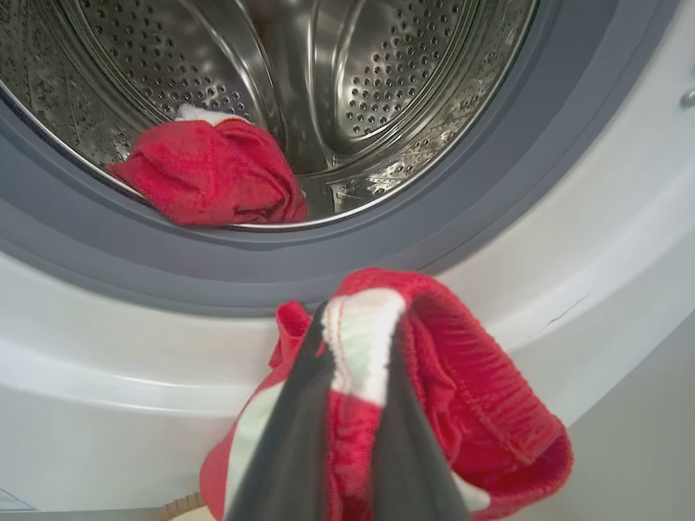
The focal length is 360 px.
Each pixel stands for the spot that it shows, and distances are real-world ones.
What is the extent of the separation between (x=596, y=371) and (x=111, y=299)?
0.33 m

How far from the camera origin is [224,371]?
240mm

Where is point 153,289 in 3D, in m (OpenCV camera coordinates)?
(-0.105, 0.016, 0.189)

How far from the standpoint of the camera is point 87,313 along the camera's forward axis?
7.53 inches

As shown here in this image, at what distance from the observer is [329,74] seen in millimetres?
413

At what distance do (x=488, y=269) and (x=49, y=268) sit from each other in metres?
0.23

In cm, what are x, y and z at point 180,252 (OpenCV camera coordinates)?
(-10.1, -0.5, 21.2)

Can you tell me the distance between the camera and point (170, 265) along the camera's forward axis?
0.650 ft

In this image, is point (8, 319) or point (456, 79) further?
point (456, 79)

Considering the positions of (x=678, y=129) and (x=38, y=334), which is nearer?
(x=678, y=129)

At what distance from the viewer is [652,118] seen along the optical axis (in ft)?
0.47

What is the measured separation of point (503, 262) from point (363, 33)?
1.083 ft

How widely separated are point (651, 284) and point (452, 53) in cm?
33.5

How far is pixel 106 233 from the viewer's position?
0.628 feet

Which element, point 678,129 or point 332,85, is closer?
point 678,129

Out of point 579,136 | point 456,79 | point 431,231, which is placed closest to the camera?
point 579,136

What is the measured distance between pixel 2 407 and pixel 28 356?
0.168 feet

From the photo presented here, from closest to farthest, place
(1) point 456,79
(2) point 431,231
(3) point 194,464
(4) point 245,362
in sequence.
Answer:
(2) point 431,231 → (4) point 245,362 → (3) point 194,464 → (1) point 456,79

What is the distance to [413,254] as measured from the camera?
18.6 centimetres

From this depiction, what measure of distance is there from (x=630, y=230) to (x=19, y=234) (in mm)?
305

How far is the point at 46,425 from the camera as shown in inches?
9.39

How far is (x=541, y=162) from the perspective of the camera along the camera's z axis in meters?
0.15

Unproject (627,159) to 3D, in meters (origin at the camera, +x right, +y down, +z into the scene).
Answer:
(0.130, -0.047, 0.158)
